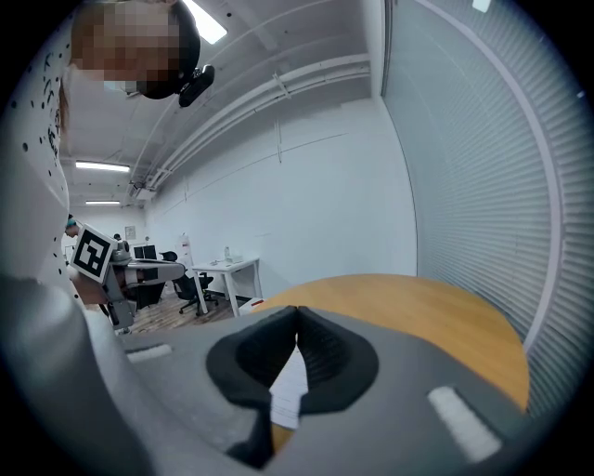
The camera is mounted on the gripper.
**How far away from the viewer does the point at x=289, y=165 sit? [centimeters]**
172.5

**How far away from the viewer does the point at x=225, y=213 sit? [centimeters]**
217.3

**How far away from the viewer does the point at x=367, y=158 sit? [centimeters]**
137.8

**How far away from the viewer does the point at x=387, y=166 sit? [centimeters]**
129.8

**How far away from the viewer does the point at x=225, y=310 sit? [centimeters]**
192.1

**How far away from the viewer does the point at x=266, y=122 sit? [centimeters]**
179.8

